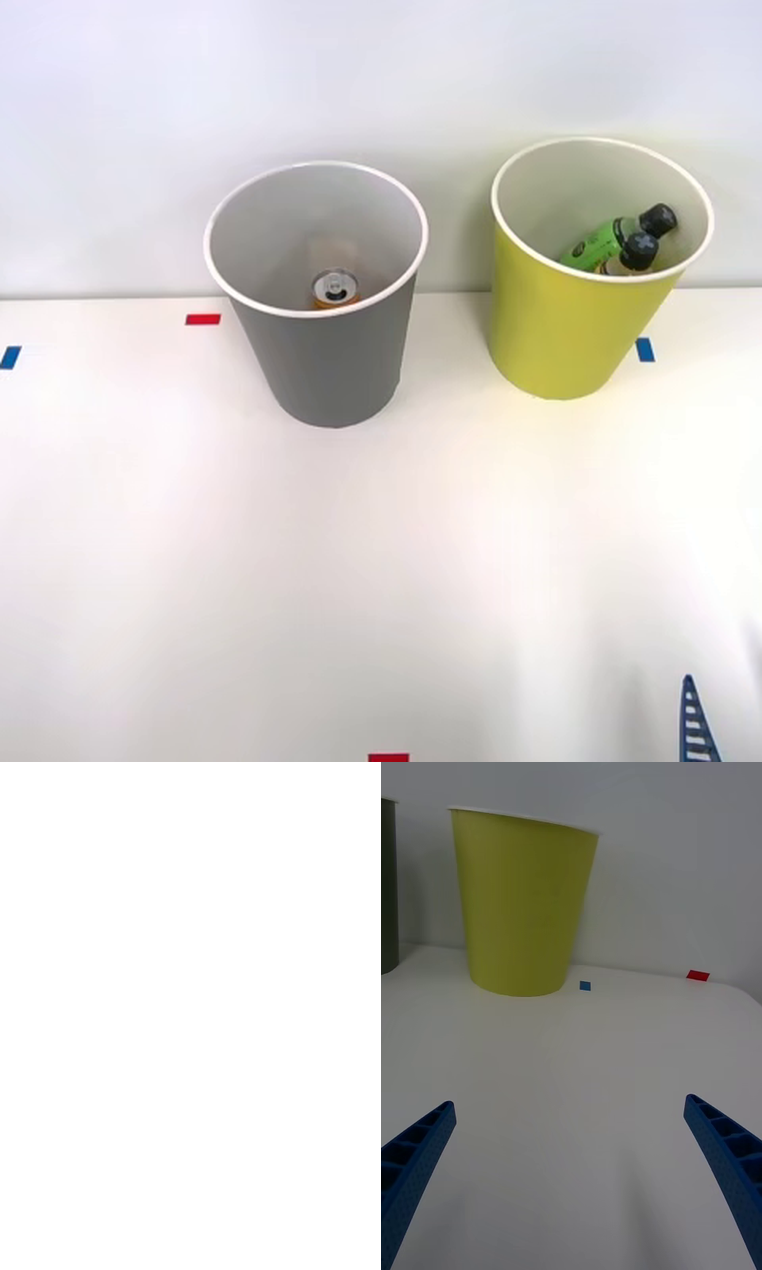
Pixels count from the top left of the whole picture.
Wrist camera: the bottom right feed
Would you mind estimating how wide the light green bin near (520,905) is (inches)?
6.7 inches
